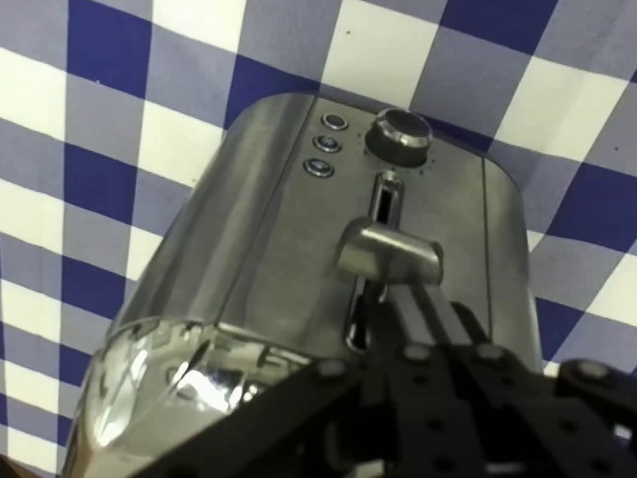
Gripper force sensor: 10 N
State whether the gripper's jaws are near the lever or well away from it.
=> near the lever
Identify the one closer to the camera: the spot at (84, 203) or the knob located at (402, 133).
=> The knob located at (402, 133).
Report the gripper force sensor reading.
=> 10 N
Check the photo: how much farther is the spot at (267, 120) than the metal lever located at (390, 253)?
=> Approx. 8.3 cm.
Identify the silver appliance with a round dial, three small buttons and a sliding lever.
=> a toaster
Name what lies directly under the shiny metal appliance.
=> a checkered cloth
